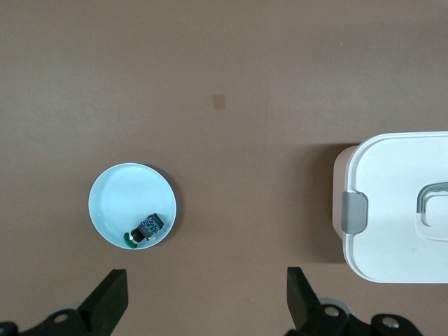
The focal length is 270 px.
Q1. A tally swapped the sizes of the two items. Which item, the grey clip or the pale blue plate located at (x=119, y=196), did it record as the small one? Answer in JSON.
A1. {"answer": "the pale blue plate"}

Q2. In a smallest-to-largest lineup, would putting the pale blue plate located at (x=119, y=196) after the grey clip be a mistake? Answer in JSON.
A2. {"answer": "no"}

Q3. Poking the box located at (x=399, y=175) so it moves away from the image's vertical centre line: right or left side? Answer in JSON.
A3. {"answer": "left"}

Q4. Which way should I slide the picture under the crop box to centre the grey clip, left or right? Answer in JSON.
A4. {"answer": "left"}

